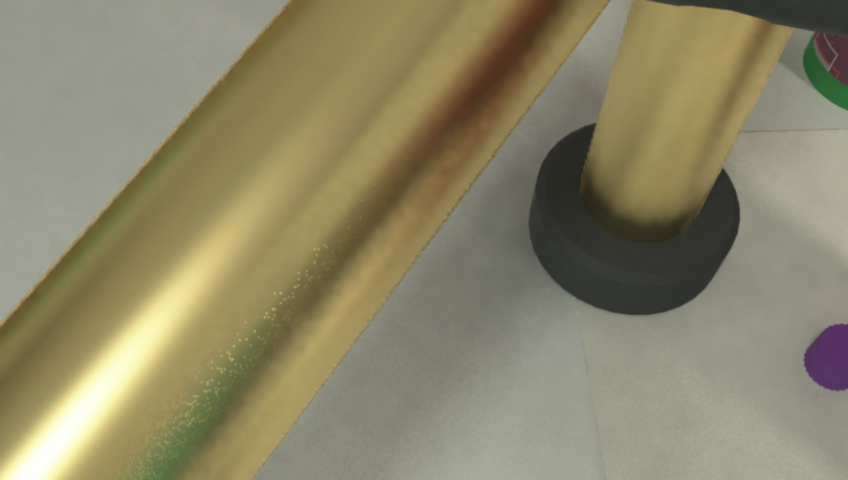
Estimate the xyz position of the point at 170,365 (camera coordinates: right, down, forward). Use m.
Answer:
(-0.041, 0.020, 0.141)

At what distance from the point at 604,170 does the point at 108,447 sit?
264 millimetres

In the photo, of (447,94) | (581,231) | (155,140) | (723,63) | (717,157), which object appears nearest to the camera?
(447,94)

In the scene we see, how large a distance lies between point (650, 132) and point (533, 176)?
0.413 feet

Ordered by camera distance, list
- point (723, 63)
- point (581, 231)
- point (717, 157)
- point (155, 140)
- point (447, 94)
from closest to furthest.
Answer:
point (447, 94)
point (723, 63)
point (717, 157)
point (581, 231)
point (155, 140)

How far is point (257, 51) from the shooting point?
0.166 m

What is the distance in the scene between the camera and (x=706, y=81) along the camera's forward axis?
11.62 inches

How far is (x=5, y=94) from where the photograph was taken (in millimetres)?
470

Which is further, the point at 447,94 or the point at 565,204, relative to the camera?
the point at 565,204

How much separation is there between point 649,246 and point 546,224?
4.6 centimetres

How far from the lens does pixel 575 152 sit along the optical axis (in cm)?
40.9

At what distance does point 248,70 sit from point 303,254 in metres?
0.039

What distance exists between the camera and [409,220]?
0.538 feet

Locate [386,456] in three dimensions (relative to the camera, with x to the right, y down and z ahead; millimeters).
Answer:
(-16, 92, 367)

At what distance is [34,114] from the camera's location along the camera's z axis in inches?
18.22

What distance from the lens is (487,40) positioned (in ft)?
0.549

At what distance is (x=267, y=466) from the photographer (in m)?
0.364

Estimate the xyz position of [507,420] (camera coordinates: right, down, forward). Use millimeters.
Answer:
(36, 79, 377)

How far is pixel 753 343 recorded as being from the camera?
396 mm

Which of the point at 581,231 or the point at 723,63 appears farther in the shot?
the point at 581,231

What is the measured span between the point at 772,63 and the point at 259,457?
0.232 m

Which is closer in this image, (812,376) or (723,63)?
(723,63)

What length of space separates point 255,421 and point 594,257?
0.824ft
